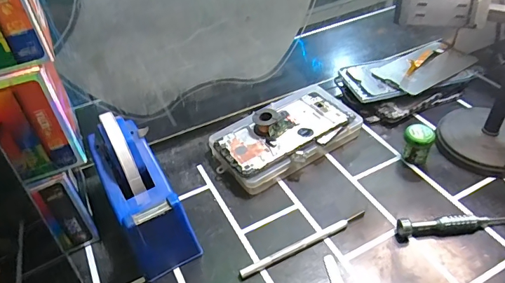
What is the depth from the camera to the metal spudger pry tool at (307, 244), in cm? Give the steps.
Opposite edges: (239, 276), (364, 214)
Physical size parallel to the image plane ≈ 13.5 cm
Apparent size = √((364 - 239)² + (276 - 214)²) = 140 px
Focal length ≈ 390 px
Distance from the camera = focal length × physical size / apparent size = 390 × 13.5 / 140 = 37.6 cm
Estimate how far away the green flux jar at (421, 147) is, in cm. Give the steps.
Opposite edges: (418, 123), (418, 165)
Physical size parallel to the image plane ≈ 4.8 cm
Apparent size = 165 - 123 = 42 px
Distance from the camera = focal length × physical size / apparent size = 390 × 4.8 / 42 = 44.6 cm
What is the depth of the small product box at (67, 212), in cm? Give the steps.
Opposite edges: (44, 179), (82, 247)
Physical size parallel to the image plane ≈ 7.4 cm
Apparent size = √((82 - 44)² + (247 - 179)²) = 78 px
Distance from the camera = focal length × physical size / apparent size = 390 × 7.4 / 78 = 37.0 cm
